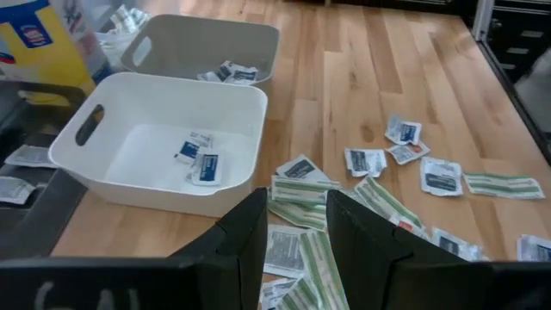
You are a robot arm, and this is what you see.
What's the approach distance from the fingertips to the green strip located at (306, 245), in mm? 144
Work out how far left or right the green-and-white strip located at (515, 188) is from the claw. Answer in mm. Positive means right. +293
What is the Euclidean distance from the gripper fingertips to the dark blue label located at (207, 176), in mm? 241
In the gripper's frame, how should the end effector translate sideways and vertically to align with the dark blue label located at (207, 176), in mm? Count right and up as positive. (-93, -80)
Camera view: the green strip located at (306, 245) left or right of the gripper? right
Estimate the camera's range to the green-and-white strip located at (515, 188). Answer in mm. 351
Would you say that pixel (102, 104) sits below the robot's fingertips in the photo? no
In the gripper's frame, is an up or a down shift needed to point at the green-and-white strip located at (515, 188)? down
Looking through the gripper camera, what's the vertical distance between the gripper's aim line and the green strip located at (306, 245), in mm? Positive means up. -129
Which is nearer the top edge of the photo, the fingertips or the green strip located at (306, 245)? the fingertips
